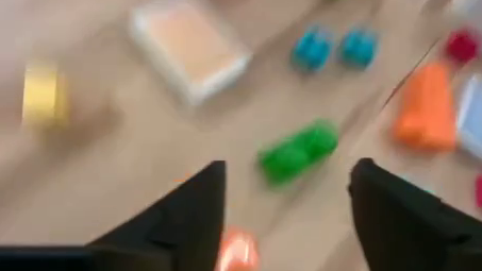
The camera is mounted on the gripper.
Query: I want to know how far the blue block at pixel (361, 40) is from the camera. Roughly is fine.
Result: 36 centimetres.
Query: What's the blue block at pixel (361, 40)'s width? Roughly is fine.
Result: 4 centimetres.
